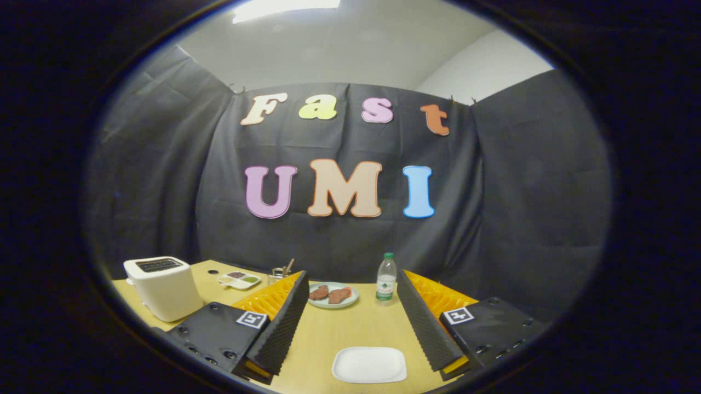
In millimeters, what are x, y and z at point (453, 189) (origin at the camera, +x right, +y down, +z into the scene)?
(543, -91, 886)

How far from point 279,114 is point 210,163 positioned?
1.840ft

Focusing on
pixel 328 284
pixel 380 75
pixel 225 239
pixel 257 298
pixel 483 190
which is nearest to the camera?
pixel 257 298

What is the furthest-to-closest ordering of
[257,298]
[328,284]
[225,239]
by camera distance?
[225,239]
[328,284]
[257,298]

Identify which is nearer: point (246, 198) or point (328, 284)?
point (328, 284)

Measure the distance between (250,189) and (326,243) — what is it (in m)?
0.533

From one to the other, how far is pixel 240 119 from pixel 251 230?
85.5cm

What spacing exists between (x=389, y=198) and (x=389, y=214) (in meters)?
0.097

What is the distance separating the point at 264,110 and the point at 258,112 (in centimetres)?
4.5

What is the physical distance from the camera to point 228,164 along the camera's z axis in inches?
33.92

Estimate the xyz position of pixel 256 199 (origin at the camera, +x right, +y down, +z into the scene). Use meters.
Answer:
(-0.532, -0.028, 0.865)

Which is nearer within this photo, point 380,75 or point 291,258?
point 291,258

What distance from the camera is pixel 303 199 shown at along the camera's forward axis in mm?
880

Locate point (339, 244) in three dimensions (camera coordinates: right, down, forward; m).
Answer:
(-0.077, 0.230, 0.869)

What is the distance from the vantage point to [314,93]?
0.970 m

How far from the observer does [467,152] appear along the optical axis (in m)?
0.913

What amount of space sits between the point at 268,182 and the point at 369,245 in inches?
25.79

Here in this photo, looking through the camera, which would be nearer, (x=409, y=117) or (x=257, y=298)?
(x=257, y=298)

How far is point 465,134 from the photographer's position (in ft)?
3.097

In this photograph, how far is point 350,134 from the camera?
0.936m

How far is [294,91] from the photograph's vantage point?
38.06 inches

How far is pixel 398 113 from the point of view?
0.976 meters

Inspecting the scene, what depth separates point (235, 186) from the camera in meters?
0.857
